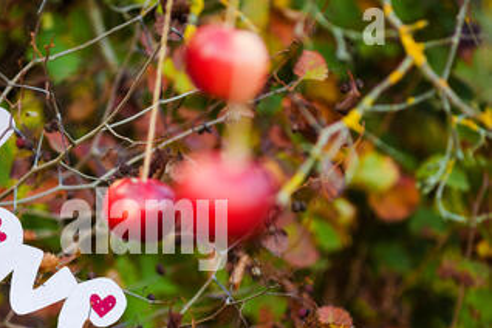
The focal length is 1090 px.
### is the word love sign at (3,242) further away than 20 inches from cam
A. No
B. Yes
B

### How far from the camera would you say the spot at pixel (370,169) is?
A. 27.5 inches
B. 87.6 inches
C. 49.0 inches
C

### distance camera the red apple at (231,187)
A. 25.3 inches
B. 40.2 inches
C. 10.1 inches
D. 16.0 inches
A

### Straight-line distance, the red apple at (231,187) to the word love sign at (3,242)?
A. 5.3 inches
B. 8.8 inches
B

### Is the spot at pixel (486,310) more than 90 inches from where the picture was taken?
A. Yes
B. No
B

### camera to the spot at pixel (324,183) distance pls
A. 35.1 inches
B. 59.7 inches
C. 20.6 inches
A

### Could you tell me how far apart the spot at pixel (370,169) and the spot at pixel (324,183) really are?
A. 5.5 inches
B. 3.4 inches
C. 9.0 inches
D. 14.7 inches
D

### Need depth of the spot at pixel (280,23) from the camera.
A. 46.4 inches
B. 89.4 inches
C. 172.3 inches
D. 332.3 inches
A

